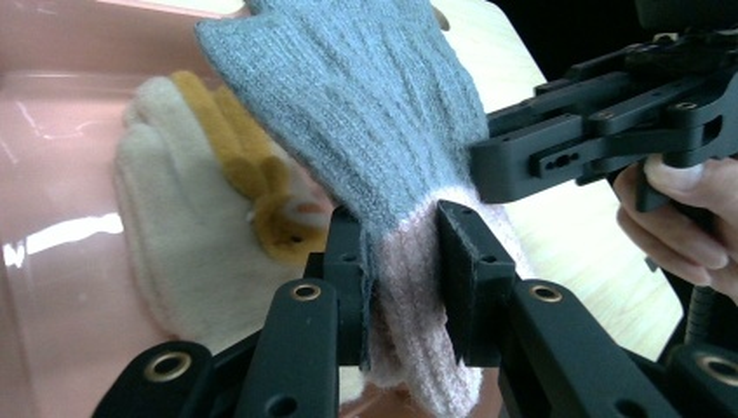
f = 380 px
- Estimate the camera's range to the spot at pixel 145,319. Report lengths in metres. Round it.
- 0.18 m.
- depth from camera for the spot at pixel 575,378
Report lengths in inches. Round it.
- 2 in.
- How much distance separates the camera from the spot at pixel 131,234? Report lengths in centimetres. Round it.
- 18 cm.
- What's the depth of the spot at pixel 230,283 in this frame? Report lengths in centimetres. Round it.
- 17 cm.
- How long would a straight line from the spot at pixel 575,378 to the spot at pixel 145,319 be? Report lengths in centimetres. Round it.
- 20 cm.
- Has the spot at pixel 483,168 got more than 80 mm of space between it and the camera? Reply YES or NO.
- YES.
